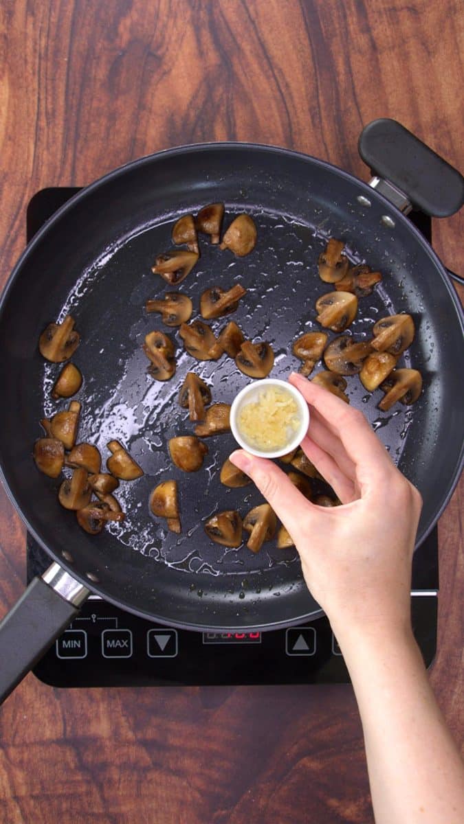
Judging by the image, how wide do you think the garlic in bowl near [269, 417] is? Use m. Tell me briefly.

The garlic in bowl near [269, 417]: about 0.054 m.

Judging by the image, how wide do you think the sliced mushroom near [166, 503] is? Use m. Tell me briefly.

The sliced mushroom near [166, 503]: about 0.020 m.

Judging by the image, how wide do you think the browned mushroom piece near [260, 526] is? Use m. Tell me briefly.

The browned mushroom piece near [260, 526]: about 0.023 m.

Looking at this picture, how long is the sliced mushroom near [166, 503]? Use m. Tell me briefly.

Around 0.036 m, longest side.

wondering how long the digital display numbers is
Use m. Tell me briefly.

Roughly 0.040 m at its longest.

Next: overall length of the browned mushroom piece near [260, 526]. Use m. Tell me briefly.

close to 0.035 m

